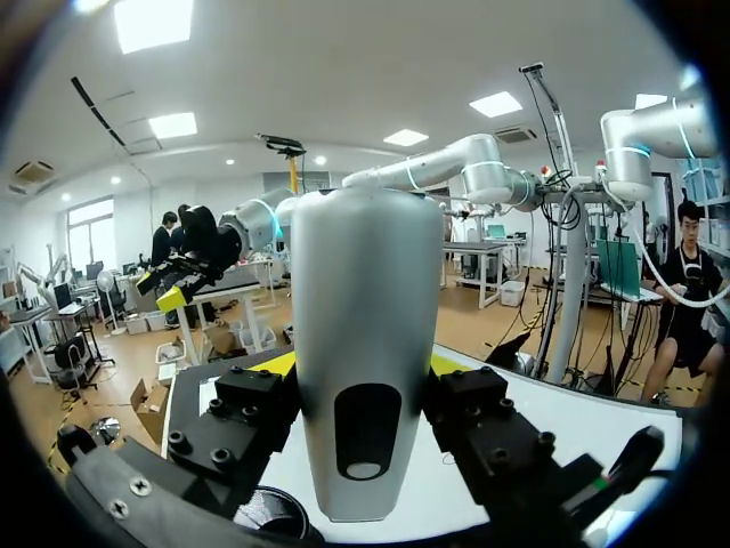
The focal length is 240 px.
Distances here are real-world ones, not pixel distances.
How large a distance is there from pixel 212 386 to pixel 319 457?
0.510m

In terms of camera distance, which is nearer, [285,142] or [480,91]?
[285,142]

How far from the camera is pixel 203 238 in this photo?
29.9cm

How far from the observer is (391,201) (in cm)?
7.2

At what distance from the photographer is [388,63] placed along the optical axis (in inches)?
65.66

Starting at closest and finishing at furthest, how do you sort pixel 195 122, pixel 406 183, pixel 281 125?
pixel 406 183
pixel 195 122
pixel 281 125

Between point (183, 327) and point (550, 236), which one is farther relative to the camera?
point (183, 327)

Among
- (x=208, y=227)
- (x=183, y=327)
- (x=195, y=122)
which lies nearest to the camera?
(x=208, y=227)

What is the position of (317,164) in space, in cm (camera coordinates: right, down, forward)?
(-104.0, -225.3, 496.6)

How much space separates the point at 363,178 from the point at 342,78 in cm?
202.9

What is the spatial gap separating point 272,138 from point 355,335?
1.549 m

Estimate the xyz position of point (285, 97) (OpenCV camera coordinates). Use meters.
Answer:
(-0.887, -1.901, 2.127)

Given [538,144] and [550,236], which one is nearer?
[550,236]

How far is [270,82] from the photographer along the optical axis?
1760 millimetres

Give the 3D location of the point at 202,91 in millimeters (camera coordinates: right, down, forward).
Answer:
(-1617, -1741, 1506)

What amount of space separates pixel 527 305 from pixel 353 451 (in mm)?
3239

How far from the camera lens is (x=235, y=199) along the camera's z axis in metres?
4.491

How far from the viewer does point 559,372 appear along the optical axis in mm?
804

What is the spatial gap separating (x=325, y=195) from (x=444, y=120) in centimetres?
389.2

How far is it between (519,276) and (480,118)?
2.941 metres

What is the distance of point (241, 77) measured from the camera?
4.962 feet

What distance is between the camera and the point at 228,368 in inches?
20.17

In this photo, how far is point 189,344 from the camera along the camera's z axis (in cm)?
127.0
